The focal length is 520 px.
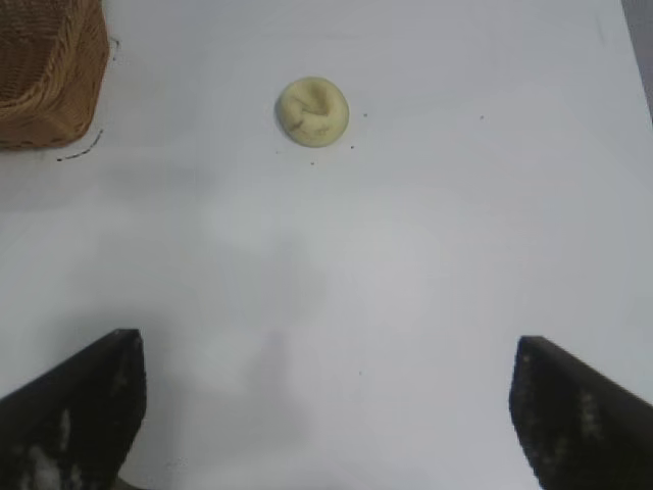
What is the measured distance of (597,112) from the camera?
45.3 centimetres

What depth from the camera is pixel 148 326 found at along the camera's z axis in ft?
1.254

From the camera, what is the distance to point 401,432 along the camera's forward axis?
1.115ft

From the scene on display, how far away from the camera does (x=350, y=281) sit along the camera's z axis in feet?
1.283

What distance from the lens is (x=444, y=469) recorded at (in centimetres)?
32.9

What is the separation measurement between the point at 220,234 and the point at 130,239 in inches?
2.84

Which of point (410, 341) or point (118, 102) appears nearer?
point (410, 341)

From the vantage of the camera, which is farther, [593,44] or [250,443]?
[593,44]

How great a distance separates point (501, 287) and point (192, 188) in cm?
25.8

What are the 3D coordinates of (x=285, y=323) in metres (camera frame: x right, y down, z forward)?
(-0.032, 0.065, 0.378)

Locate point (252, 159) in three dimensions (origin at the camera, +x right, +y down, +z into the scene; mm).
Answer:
(-66, -63, 449)

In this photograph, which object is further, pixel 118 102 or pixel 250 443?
pixel 118 102

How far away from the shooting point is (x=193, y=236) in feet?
1.364

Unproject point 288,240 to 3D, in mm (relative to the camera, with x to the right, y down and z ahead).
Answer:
(-33, 5, 410)

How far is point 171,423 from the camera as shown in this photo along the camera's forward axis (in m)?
0.350

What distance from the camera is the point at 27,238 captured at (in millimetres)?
423

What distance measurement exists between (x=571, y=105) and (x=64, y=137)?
1.423 ft

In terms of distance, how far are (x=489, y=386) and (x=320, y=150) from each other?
0.755 feet

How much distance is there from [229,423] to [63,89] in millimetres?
274

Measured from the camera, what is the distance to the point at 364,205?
422mm

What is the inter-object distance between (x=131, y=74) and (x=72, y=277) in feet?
0.694
